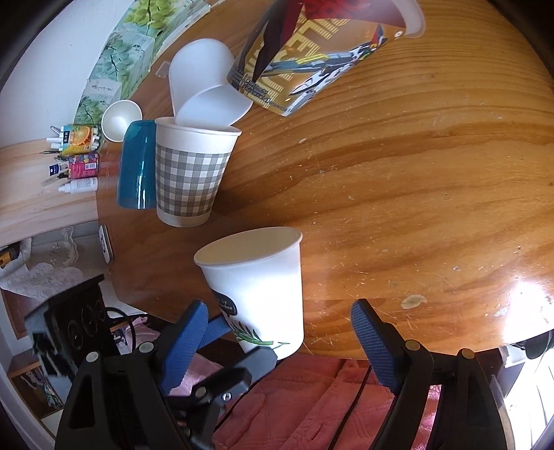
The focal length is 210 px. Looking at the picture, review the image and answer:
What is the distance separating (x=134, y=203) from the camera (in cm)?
18.9

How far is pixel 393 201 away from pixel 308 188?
0.059 m

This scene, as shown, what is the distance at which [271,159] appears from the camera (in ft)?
0.509

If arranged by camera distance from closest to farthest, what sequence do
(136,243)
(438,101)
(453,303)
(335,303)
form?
(438,101) < (453,303) < (335,303) < (136,243)

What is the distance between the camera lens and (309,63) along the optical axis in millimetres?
79

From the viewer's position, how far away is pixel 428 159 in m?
0.101

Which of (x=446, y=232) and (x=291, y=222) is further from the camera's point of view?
(x=291, y=222)

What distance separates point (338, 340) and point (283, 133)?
169 millimetres

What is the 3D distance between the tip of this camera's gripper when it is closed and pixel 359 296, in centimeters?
5.8

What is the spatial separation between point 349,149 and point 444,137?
0.218 feet

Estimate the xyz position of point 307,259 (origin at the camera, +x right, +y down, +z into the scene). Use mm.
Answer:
(20, 12, 159)

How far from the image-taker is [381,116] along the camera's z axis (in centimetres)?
10.9

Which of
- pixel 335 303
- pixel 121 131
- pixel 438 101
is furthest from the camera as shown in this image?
pixel 121 131

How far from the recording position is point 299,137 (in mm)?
140

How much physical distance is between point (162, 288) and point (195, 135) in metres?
0.257

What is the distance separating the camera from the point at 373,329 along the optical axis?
0.085 meters

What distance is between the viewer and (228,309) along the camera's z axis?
0.125m

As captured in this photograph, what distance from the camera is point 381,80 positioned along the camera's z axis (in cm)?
10.0

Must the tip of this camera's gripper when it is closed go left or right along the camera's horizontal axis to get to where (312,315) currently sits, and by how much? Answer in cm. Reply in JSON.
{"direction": "right", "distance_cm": 2.5}

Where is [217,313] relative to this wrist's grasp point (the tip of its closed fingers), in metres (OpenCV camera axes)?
(-0.072, 0.042, 0.100)

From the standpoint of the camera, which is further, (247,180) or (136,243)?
(136,243)

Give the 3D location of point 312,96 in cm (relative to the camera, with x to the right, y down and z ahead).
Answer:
(1.9, -9.0, 10.7)

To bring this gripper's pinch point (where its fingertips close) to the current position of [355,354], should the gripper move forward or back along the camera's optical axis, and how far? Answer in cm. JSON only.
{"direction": "forward", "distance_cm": 2.6}

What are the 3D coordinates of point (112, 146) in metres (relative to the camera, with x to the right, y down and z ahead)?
(-0.376, -0.218, 0.330)

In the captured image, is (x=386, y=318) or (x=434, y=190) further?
(x=386, y=318)

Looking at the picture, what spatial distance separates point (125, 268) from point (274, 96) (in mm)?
458

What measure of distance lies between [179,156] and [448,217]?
7.01 inches
